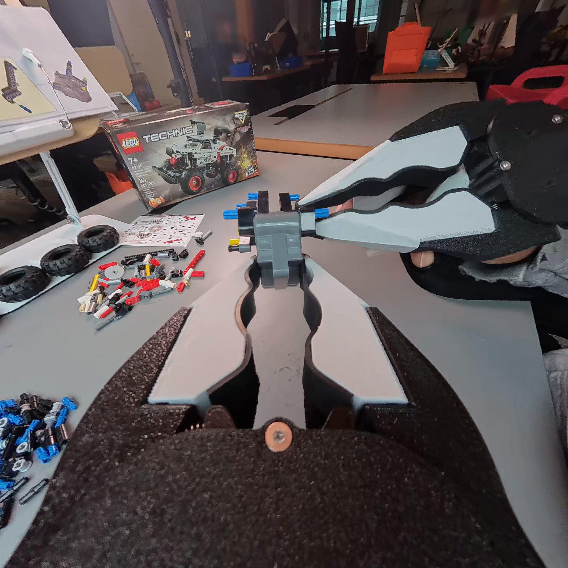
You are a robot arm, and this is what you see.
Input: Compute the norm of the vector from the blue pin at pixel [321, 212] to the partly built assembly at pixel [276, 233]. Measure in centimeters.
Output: It comes to 3.2 cm.
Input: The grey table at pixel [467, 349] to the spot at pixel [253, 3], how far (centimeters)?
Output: Close to 486.0 cm.
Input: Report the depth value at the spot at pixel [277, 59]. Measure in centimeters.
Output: Estimated at 282.9 cm.
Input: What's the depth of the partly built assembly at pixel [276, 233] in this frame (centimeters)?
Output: The partly built assembly at pixel [276, 233] sits about 11.8 cm away.
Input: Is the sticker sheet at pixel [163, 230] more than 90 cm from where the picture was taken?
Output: no
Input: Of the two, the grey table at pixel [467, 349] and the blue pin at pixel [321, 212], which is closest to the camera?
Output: The blue pin is the nearer one.
